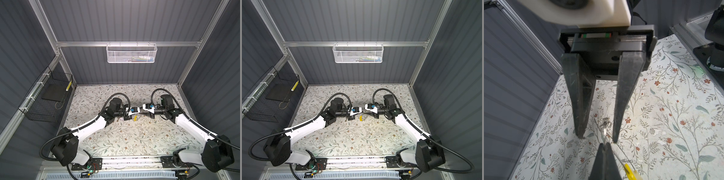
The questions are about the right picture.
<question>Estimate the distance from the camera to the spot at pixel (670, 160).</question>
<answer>approx. 9.1 inches</answer>
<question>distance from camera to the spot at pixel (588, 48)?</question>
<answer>approx. 3.8 inches</answer>
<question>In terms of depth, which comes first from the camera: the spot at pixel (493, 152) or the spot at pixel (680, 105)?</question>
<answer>the spot at pixel (680, 105)</answer>
